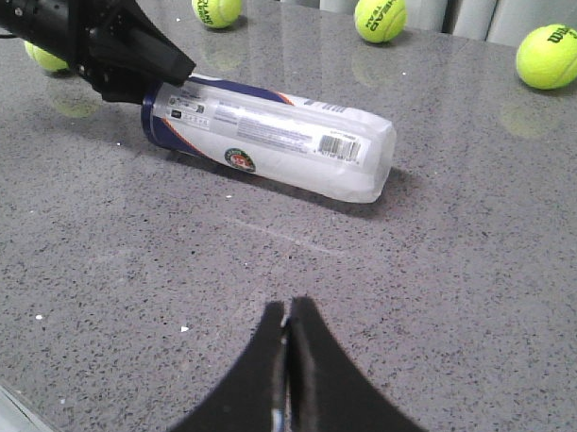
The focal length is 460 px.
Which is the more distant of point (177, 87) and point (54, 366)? point (177, 87)
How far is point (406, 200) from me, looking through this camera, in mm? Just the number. 394
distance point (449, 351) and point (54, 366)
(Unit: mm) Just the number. 247
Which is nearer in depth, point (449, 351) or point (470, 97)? point (449, 351)
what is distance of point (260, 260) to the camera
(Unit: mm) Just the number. 351
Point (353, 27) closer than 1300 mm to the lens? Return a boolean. True
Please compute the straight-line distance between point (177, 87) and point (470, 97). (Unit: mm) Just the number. 317
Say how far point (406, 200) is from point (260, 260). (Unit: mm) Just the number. 137
